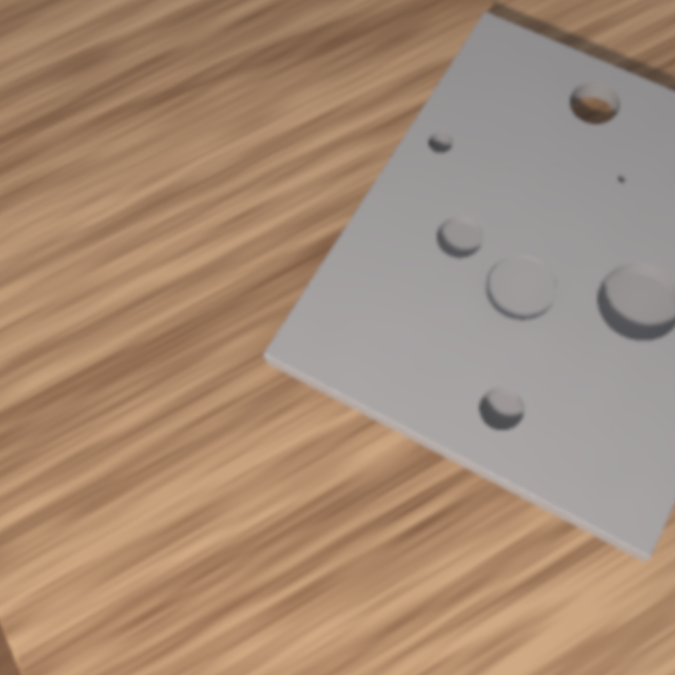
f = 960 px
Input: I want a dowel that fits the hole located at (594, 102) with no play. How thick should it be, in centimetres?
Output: Approximately 2.5 cm.
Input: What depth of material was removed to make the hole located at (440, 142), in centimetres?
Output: Approximately 0.8 cm.
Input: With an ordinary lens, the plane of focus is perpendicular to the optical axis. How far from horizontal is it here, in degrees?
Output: Approximately 22°.
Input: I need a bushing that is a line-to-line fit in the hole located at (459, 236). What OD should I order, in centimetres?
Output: Approximately 2.2 cm.
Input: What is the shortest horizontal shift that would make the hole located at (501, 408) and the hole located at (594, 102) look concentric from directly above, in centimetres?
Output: Approximately 16.8 cm.
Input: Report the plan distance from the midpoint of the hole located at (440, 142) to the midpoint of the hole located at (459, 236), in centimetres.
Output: Approximately 5.3 cm.
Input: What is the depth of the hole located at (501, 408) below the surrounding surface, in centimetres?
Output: Approximately 0.9 cm.
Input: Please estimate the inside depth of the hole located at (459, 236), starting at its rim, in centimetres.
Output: Approximately 0.7 cm.
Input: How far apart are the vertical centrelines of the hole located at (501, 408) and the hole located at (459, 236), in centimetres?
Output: Approximately 8.7 cm.
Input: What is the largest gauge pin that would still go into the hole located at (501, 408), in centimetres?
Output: Approximately 2.0 cm.
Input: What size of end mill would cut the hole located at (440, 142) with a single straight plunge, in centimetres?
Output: Approximately 1.2 cm.
